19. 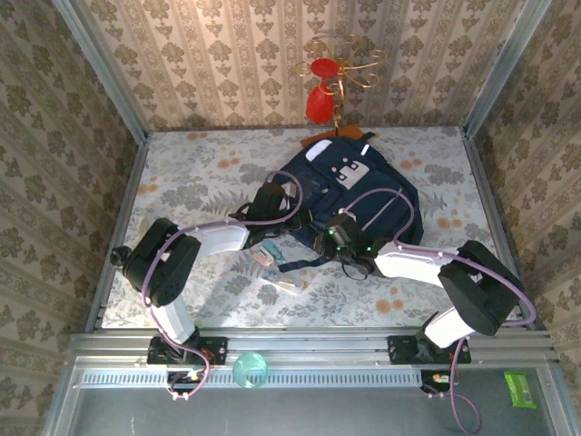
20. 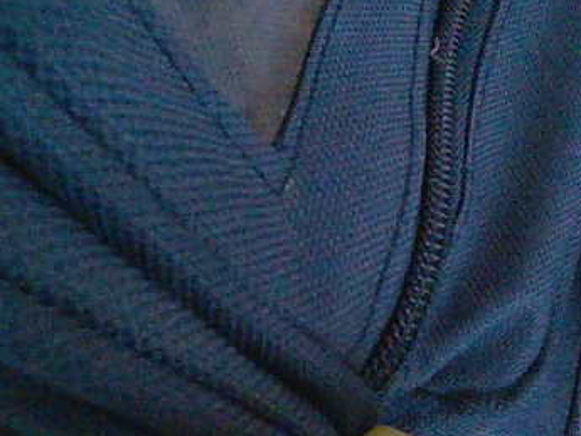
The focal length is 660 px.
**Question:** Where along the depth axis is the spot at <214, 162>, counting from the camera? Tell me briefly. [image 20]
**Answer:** 85 millimetres from the camera.

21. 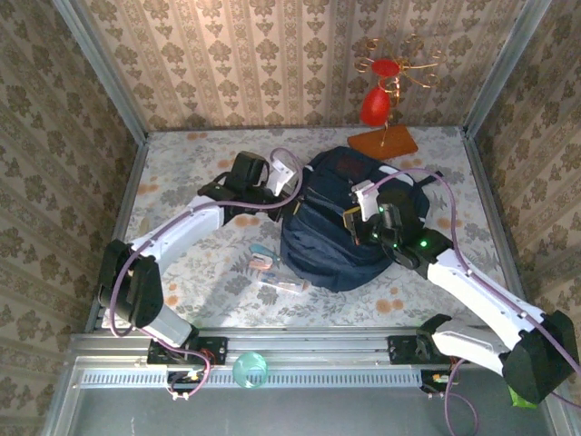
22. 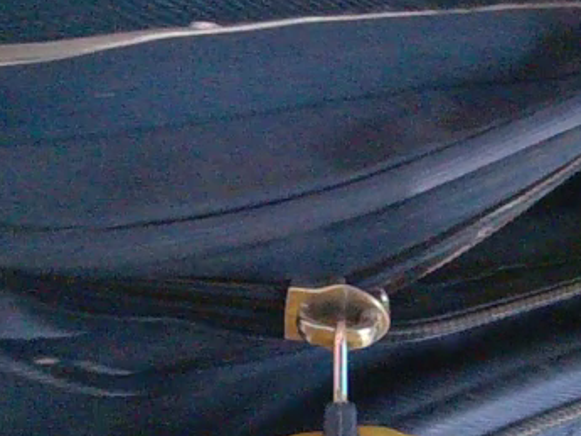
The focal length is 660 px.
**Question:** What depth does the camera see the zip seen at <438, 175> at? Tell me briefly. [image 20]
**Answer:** The zip seen at <438, 175> sits about 124 millimetres away.

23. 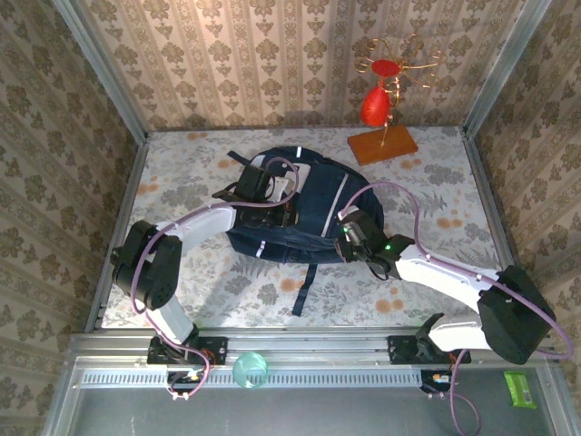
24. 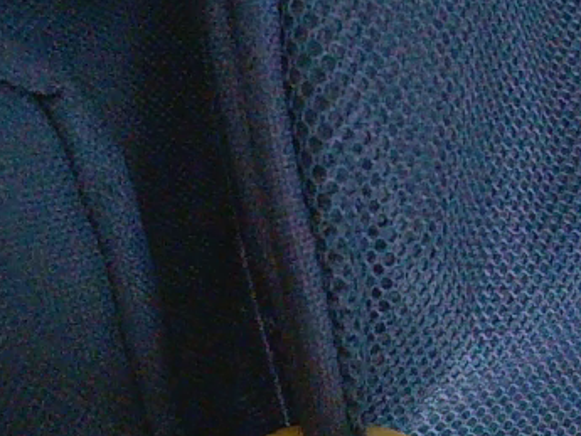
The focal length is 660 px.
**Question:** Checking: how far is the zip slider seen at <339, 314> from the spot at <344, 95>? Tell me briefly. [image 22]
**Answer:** ~44 millimetres

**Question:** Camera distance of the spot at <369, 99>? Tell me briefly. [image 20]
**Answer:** Roughly 116 millimetres.

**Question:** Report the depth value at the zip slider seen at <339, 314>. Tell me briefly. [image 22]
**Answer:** Close to 83 millimetres.

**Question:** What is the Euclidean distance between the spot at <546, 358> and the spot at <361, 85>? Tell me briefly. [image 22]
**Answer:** Close to 56 millimetres.

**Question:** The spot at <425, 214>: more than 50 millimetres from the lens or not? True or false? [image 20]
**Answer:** true

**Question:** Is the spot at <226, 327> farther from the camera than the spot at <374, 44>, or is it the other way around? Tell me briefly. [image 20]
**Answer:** It would be the spot at <374, 44>.

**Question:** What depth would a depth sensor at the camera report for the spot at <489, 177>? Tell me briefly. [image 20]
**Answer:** I'd say 133 millimetres.

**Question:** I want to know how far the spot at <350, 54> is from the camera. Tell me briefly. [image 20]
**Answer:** 116 millimetres or so.

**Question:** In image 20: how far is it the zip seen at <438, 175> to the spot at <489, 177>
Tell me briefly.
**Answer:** Looks like 15 millimetres.

